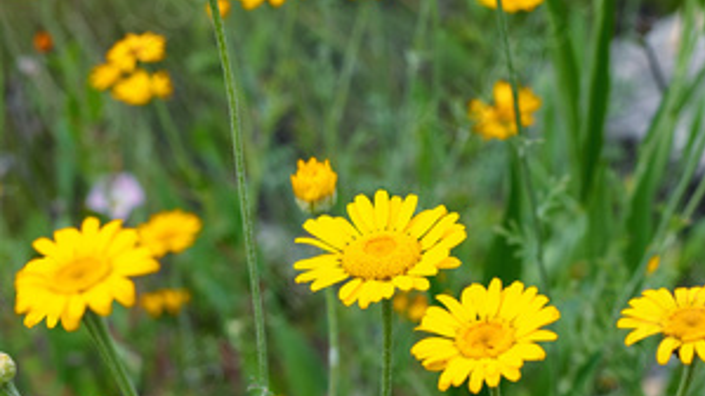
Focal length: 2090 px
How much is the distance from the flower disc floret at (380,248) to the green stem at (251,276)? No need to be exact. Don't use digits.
three centimetres
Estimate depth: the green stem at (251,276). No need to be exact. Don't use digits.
fifty centimetres
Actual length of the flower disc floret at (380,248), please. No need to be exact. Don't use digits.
four centimetres
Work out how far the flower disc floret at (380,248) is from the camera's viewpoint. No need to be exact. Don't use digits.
fifty centimetres
